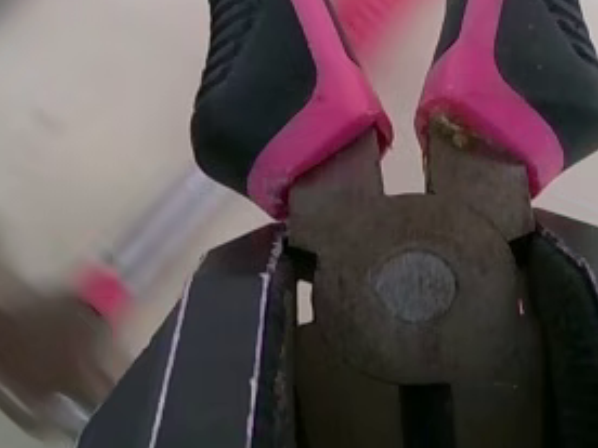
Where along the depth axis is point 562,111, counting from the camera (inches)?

About 3.5 in

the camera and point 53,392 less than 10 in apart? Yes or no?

Yes

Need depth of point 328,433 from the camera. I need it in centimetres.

About 7.9 cm

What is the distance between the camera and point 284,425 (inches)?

About 2.9 in

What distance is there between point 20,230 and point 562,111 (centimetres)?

About 13.0 cm

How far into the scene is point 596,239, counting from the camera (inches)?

About 3.2 in

